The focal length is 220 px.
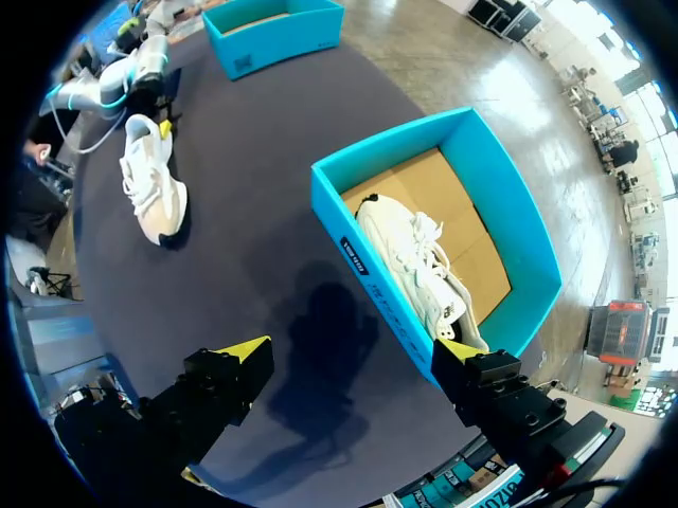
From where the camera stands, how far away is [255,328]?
32.3 centimetres

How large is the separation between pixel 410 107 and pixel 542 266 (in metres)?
0.436

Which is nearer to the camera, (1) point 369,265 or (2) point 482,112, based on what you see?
(1) point 369,265

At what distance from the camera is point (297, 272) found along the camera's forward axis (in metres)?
0.343

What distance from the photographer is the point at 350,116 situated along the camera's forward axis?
0.380m

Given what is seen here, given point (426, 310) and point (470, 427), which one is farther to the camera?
point (470, 427)

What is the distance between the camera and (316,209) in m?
0.330

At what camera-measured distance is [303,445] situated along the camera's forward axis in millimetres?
316

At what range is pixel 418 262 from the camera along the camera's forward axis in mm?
274

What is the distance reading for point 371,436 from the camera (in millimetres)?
339

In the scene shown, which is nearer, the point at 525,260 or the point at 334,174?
the point at 334,174

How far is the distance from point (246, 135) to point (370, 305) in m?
0.388

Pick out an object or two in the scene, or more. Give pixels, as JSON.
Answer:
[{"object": "sneaker", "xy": [153, 180]}]

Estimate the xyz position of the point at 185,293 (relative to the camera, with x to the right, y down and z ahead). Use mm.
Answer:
(-293, 58, 304)

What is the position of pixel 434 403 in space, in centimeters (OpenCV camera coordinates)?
(16.4, 29.3, 36.6)

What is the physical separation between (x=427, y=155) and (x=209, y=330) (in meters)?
0.520

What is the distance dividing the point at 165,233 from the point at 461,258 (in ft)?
1.679

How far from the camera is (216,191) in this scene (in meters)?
0.327
